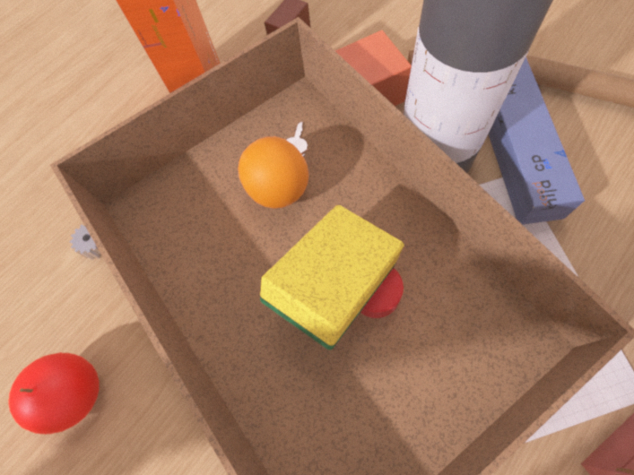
<question>What's the depth to the box at 163,18 (metres)? Answer in JSON.</question>
<answer>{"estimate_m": 0.328}</answer>
<question>Tell me the distance from the viewpoint to point 419,129. (Unit: metres) Answer in JSON.</question>
<answer>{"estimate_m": 0.342}</answer>
<question>The sponge at 330,275 is how far from the camera (metres)? Answer in JSON.</question>
<answer>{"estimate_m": 0.296}</answer>
